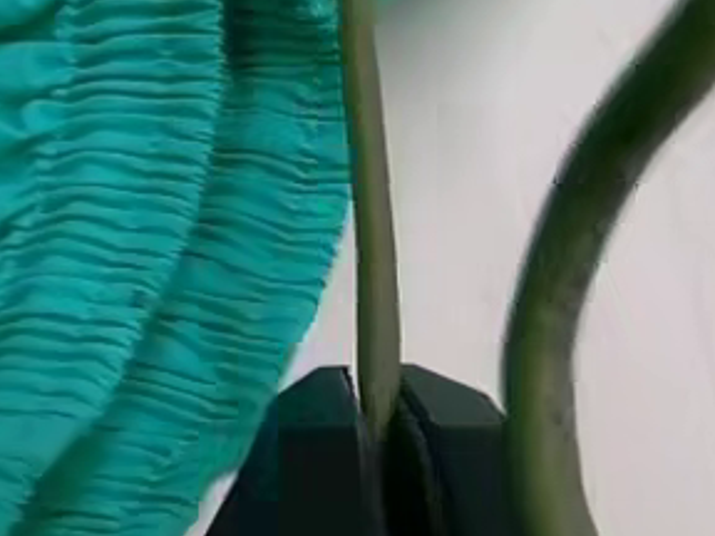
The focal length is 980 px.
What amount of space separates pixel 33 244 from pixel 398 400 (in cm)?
5.7

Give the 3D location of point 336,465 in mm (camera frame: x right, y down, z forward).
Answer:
(-2, 15, 73)

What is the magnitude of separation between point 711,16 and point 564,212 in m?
0.014

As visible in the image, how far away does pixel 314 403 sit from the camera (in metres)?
0.081

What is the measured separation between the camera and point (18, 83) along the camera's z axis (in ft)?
0.445

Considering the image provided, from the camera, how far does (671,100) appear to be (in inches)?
2.30

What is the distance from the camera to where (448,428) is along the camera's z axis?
7.5 cm

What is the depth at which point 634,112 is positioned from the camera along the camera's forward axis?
59 mm

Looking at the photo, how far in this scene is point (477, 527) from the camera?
0.068 meters

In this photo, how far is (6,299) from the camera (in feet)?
0.377

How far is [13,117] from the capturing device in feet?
0.441

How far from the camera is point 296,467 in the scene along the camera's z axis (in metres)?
0.073

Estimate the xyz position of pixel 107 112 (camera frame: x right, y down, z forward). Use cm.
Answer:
(-3.3, -2.1, 13.0)

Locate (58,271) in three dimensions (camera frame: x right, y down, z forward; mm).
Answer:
(-36, 0, 115)
